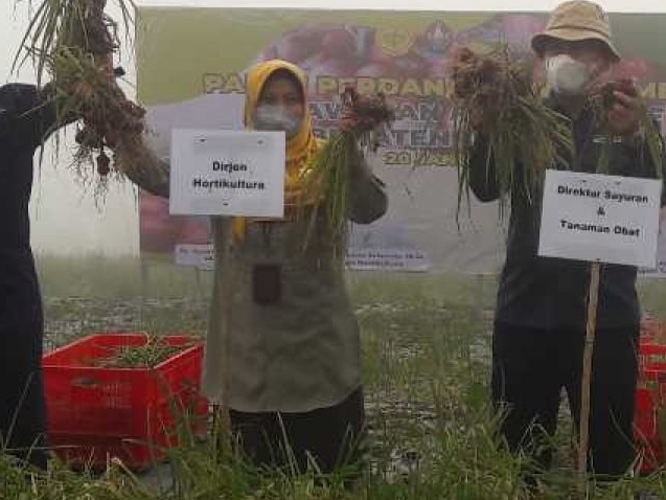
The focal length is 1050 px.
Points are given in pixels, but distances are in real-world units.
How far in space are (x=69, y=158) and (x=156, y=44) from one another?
12.0ft

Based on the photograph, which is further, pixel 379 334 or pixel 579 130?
pixel 379 334

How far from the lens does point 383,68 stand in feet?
22.4

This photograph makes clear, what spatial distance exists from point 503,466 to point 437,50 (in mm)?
4542

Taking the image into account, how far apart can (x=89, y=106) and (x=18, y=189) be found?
0.51 m

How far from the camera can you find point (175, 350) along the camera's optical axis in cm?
455

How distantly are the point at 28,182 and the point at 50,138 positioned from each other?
159mm

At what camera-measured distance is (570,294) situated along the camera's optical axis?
3.14m

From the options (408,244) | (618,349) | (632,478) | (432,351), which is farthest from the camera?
(408,244)

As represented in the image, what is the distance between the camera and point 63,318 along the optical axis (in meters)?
8.68

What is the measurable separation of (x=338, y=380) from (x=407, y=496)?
3.07ft

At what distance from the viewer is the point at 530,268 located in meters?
3.17

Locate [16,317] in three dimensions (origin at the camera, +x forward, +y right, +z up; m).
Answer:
(3.43, -0.99, -0.21)

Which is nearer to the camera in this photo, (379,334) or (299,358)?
(299,358)

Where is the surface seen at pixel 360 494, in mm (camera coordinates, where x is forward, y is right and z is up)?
(2607, 69, -595)

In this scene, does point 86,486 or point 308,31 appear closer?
point 86,486

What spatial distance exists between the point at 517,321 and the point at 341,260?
0.59 m

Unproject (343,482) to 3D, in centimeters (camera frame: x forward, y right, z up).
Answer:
(275, 3, -60)

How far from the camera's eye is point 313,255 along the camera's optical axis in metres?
3.33

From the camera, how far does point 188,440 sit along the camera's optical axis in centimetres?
300

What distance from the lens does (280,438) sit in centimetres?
338

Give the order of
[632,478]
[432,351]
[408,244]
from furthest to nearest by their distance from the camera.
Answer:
[408,244]
[432,351]
[632,478]

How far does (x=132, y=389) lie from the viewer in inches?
159
